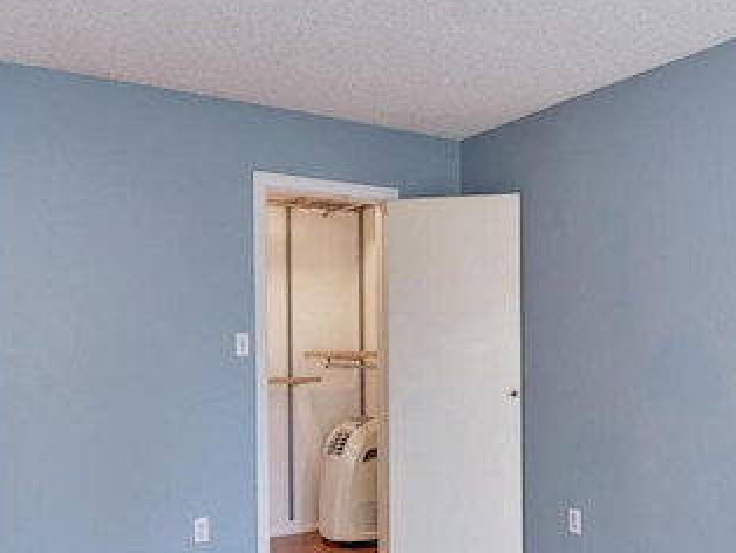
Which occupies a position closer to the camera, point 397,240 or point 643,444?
point 643,444

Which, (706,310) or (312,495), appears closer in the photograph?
(706,310)

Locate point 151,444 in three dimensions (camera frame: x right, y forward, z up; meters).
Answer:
(-0.96, 3.64, -0.75)

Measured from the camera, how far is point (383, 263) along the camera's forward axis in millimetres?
4472

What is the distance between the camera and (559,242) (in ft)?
13.3

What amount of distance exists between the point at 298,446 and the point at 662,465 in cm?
270

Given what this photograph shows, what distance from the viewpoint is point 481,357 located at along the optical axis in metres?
4.26

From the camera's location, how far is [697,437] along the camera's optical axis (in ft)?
10.7

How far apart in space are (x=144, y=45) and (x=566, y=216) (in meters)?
2.06

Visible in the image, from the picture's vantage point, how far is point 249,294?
395 centimetres

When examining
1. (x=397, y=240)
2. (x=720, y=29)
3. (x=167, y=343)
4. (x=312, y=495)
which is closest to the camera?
(x=720, y=29)

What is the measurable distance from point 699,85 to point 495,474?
208 centimetres

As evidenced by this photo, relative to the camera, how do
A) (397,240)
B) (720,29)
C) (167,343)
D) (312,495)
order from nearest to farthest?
(720,29)
(167,343)
(397,240)
(312,495)

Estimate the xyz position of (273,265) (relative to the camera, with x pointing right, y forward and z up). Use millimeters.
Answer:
(-628, 5522, 58)

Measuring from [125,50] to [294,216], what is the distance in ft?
7.76

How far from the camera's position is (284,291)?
5548 millimetres

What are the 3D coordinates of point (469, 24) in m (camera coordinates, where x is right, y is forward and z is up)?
(0.38, 3.11, 0.92)

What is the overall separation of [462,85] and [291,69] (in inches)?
31.0

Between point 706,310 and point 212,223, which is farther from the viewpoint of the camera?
point 212,223

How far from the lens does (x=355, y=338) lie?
5784 mm

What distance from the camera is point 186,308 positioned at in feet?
12.4

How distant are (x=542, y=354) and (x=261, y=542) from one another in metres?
1.67

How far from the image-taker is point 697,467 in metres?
3.26
